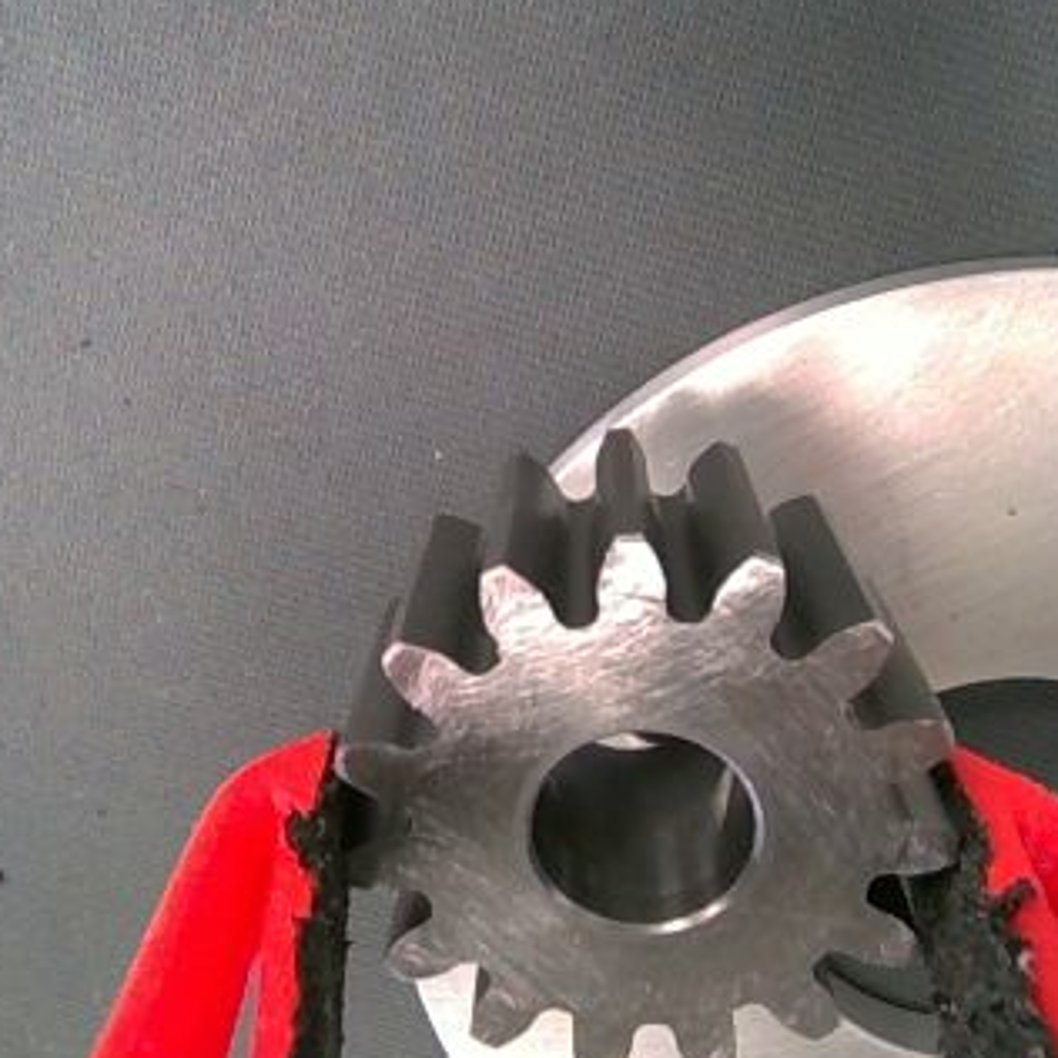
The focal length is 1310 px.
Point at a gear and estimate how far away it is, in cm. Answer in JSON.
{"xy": [698, 654], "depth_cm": 8.2}
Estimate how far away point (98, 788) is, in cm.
15.3
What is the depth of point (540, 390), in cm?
13.4
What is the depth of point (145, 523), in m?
0.14
